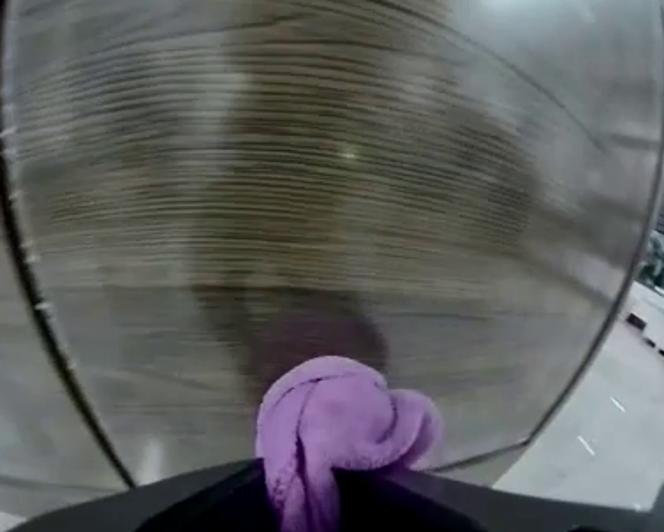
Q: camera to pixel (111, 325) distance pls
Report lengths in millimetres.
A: about 74 mm
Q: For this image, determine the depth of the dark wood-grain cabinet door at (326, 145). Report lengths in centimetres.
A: about 8.0 cm
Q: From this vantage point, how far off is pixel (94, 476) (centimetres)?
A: about 8.8 cm
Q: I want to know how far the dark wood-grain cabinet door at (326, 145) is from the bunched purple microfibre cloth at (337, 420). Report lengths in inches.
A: about 3.5 in
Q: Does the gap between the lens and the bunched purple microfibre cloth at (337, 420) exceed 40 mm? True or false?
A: true
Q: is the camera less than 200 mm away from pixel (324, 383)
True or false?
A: true
